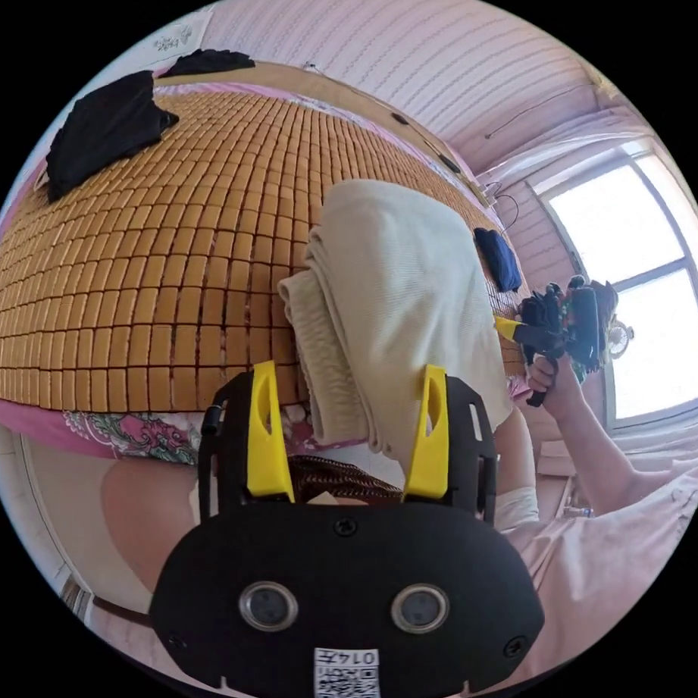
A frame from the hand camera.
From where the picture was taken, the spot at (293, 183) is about 32.0 centimeters away.
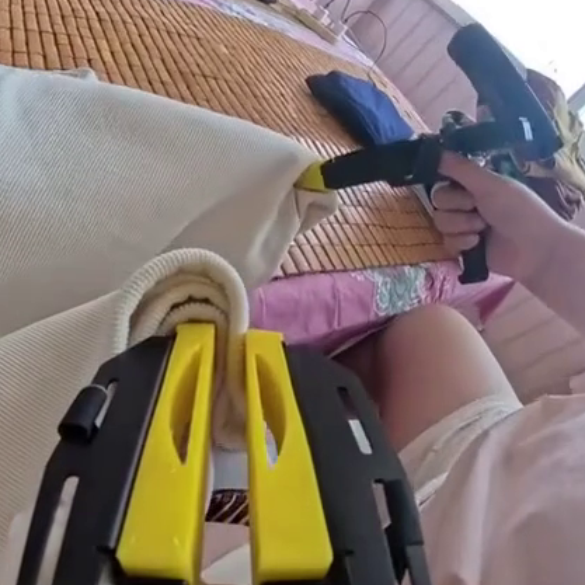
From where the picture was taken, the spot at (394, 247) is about 79.8 centimeters away.
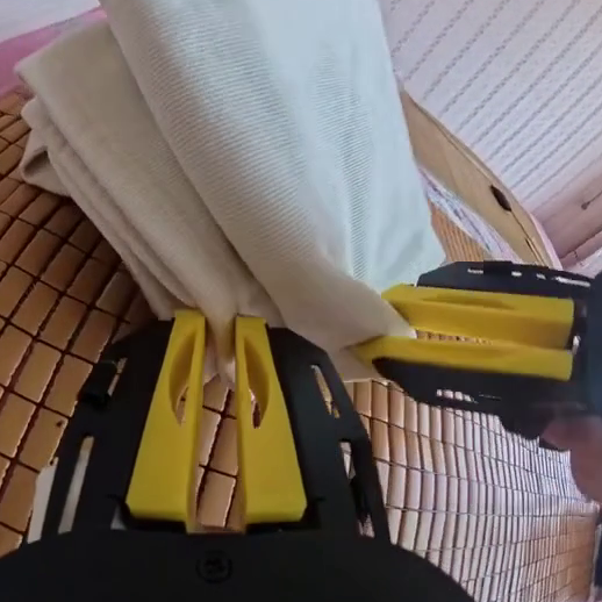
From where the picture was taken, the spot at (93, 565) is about 3.7 centimeters away.
